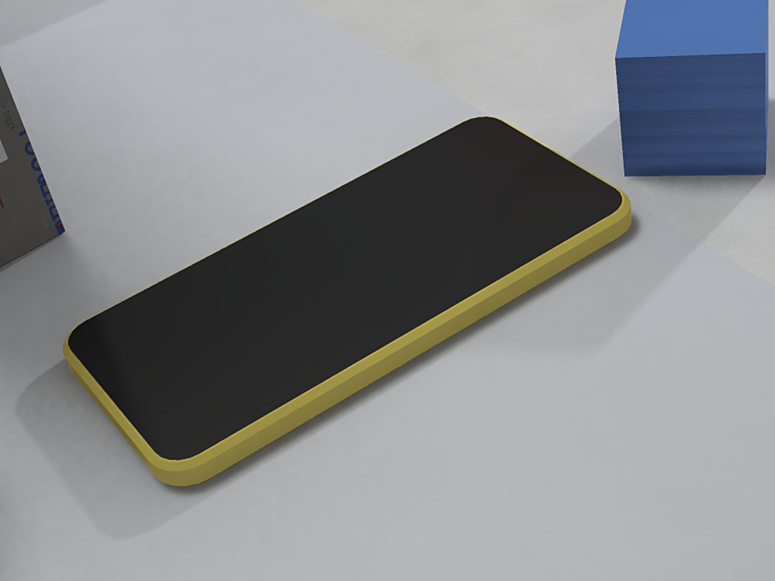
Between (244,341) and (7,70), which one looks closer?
(244,341)

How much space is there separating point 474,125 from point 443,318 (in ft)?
0.277

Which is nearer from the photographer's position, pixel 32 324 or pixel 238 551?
pixel 238 551

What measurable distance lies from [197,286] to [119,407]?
0.046 meters

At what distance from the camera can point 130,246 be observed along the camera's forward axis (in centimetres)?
40.7

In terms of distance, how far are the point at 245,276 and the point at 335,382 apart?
5.1 cm

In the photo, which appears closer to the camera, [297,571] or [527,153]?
[297,571]

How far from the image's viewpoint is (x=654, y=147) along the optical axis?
384mm

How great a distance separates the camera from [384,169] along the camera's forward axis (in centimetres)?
40.0

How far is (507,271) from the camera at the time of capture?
1.165 feet

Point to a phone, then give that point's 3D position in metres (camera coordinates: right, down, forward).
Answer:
[337, 295], at (-0.013, 0.001, 0.359)

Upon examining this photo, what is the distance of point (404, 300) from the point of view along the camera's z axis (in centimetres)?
35.3

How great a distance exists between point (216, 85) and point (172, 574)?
0.688 feet

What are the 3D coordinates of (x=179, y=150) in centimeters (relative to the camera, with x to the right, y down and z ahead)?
(-6.5, -4.4, 44.3)

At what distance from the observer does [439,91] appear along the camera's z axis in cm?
44.3

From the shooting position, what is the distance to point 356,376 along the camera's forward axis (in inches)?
13.30

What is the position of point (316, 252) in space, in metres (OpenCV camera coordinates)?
(-0.019, -0.010, 0.375)

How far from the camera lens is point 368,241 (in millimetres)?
375
